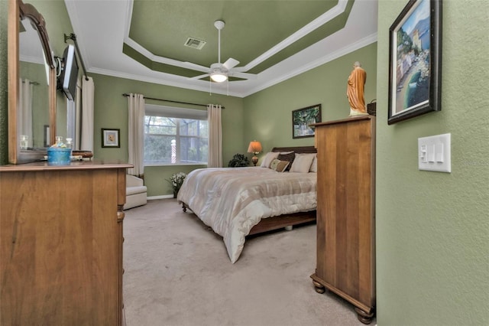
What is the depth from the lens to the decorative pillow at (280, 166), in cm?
416.4
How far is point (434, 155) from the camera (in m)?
0.76
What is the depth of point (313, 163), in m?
3.87
